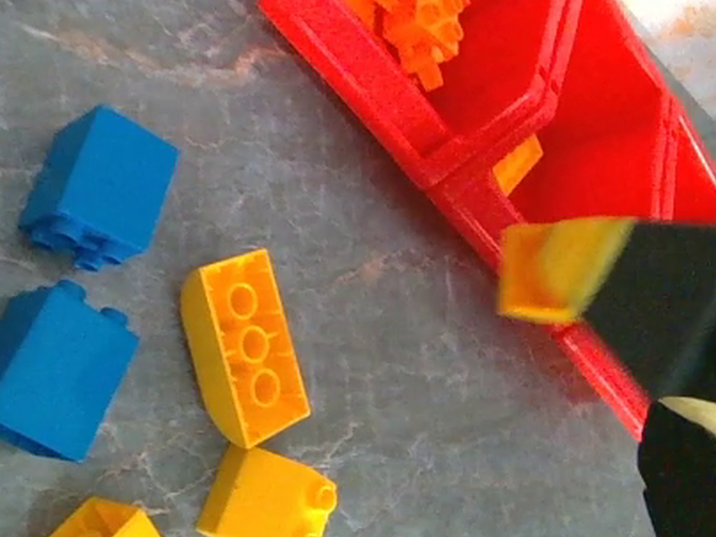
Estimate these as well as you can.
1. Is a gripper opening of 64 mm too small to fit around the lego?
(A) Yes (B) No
(B)
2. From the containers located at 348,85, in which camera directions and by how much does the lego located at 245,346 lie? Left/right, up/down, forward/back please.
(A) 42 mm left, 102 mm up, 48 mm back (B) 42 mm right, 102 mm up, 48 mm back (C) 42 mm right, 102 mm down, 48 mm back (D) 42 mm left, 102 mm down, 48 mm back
(D)
